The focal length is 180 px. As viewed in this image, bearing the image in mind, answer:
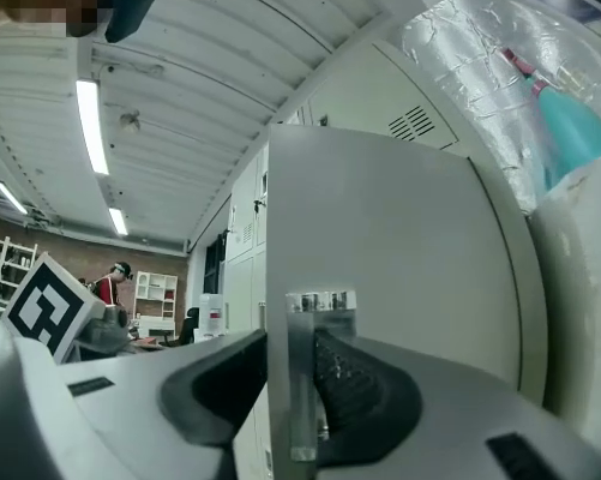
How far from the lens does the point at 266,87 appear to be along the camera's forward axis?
1.286 meters

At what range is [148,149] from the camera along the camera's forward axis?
1.616 m

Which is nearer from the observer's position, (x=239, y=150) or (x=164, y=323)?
(x=239, y=150)

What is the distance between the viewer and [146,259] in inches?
144.51

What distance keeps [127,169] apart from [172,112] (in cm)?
128.0

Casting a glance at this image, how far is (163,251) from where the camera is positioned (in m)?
3.871

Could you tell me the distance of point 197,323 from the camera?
8.242ft

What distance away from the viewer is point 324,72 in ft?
3.581

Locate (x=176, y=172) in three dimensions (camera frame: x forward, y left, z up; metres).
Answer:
(2.081, 1.681, 0.930)

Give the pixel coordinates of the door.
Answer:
[395,252]

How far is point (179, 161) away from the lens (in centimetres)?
191.4

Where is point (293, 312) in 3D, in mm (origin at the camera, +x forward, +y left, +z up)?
(111, 4, -46)

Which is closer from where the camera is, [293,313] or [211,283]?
[293,313]

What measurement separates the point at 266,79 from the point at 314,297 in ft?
5.920

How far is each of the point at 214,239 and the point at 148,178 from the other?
191.7 centimetres

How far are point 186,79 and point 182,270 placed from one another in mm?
4432

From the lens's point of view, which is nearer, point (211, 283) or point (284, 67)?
point (284, 67)

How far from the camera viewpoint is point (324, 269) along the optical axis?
0.380ft
